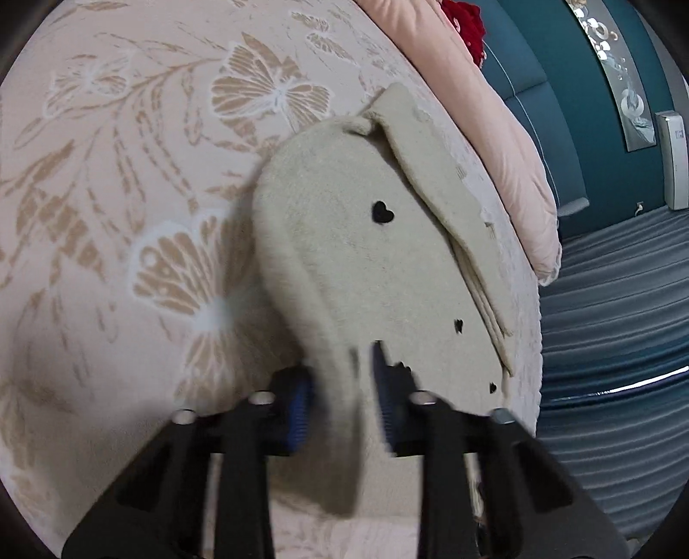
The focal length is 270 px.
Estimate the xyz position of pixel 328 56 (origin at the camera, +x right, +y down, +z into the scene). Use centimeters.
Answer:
(-1.9, -28.1, 24.5)

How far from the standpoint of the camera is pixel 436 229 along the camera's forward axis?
289 mm

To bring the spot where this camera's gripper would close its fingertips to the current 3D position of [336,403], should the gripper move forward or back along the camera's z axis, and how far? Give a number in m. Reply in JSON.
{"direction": "back", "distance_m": 0.024}

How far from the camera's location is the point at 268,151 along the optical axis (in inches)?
6.15

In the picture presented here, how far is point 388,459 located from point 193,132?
0.814ft

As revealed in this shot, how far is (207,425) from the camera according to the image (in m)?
0.069

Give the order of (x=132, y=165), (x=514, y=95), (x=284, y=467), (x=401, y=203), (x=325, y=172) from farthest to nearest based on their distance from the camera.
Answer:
1. (x=514, y=95)
2. (x=401, y=203)
3. (x=325, y=172)
4. (x=284, y=467)
5. (x=132, y=165)

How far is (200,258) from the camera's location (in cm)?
11.4

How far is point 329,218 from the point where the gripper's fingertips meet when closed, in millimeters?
87

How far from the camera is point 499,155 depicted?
2.421 feet

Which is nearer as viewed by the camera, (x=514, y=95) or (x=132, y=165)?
(x=132, y=165)

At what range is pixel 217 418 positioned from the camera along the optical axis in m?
0.073

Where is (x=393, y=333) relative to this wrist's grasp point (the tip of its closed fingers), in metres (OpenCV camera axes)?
(0.037, 0.005, 0.062)

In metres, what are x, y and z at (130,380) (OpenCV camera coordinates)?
(-0.087, 0.041, 0.076)

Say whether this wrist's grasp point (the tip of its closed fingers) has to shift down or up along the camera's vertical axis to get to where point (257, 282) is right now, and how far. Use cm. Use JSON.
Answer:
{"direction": "up", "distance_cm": 3.3}

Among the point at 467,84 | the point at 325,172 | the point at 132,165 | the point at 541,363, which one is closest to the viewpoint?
the point at 132,165

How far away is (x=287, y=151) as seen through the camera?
15.2 cm

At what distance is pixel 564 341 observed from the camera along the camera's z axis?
130.0cm

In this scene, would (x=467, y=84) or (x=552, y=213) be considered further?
(x=552, y=213)

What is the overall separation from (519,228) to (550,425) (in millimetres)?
1185

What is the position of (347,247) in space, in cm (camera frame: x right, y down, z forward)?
(0.2, -2.2, 17.7)

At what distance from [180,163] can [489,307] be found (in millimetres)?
400

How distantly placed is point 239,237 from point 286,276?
3.9cm

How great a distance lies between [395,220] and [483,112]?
0.738 metres

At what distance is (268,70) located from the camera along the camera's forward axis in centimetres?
16.9

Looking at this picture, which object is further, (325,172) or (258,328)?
(325,172)

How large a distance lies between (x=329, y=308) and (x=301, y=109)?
6.59 inches
